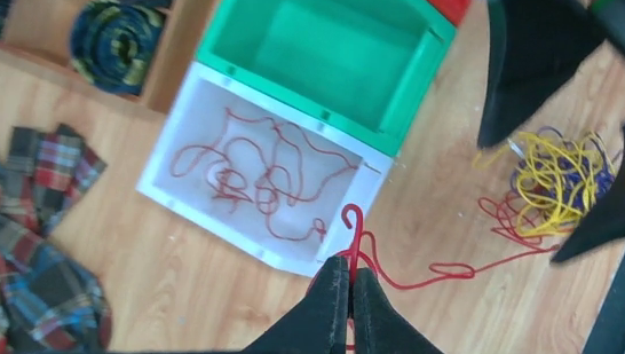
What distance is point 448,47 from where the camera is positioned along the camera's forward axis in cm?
41.7

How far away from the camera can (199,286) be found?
498 millimetres

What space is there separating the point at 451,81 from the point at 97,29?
33.4cm

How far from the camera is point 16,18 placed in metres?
0.523

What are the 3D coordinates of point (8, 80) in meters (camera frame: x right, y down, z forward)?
(-0.332, -0.104, 0.575)

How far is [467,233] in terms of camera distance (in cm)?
43.0

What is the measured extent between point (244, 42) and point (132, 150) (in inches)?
6.63

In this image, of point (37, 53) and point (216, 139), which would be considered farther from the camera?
point (37, 53)

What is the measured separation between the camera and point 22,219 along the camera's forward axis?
54.5 cm

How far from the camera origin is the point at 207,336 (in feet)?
1.613

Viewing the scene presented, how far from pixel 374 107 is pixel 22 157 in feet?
1.238

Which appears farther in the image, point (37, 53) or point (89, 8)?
point (37, 53)

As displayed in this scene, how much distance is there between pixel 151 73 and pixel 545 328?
1.373 feet

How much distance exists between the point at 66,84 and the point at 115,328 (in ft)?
0.865

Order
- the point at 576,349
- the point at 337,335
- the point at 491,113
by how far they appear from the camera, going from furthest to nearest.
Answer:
the point at 576,349
the point at 491,113
the point at 337,335

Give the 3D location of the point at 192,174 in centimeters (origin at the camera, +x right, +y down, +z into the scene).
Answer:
(-11.1, -0.1, 47.7)

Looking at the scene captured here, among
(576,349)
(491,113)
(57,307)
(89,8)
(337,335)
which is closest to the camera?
(337,335)

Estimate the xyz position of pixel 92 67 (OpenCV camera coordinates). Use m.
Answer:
(-0.204, -0.102, 0.485)

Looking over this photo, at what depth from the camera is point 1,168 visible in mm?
561

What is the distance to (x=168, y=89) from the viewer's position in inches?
19.57

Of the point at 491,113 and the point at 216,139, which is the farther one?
the point at 216,139

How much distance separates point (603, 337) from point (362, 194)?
24.3 cm

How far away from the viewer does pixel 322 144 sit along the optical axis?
46.9 centimetres
